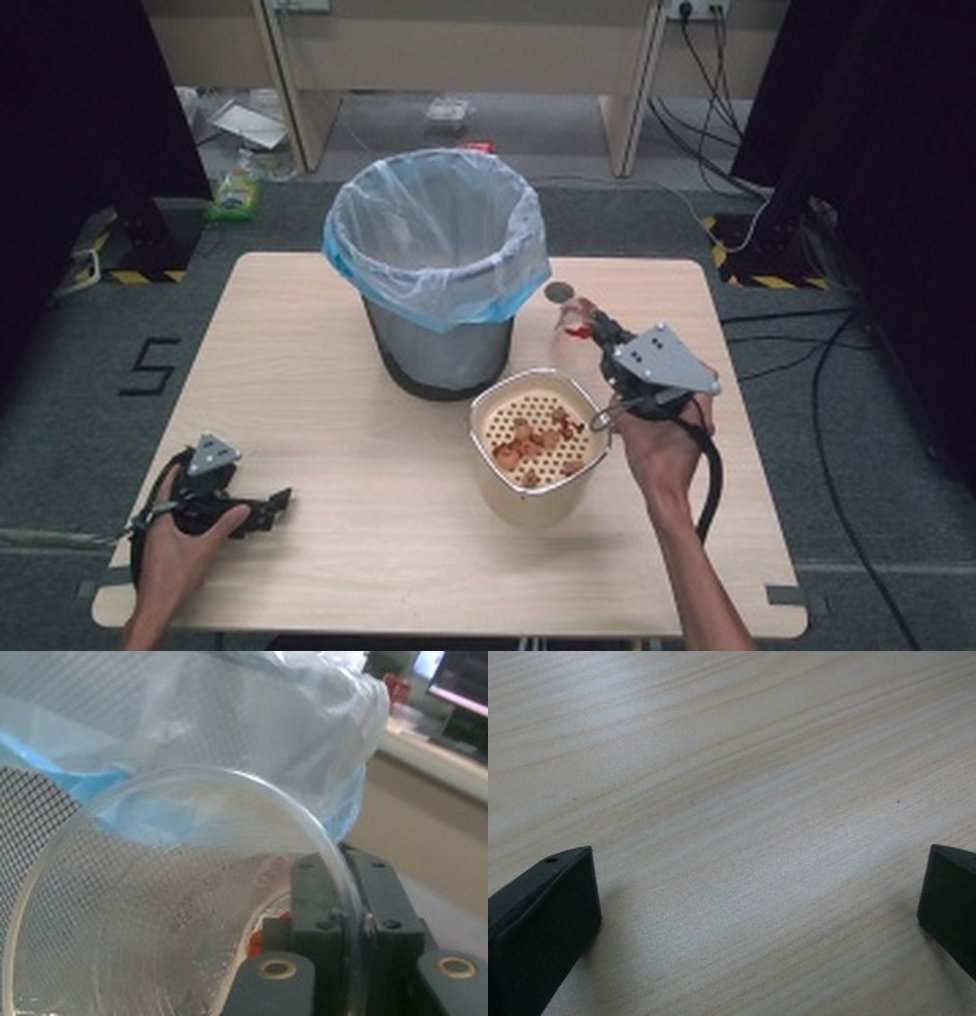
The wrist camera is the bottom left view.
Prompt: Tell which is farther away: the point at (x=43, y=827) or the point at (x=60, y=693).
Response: point at (x=43, y=827)

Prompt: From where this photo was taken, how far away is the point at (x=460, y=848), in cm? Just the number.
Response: 141.1

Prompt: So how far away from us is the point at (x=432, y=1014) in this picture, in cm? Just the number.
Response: 6.0

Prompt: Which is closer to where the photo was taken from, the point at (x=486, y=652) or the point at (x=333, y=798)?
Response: point at (x=333, y=798)

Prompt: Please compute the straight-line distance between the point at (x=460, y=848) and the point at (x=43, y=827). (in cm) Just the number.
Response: 141.3

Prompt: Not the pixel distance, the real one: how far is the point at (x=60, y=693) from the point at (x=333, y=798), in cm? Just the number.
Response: 11.2

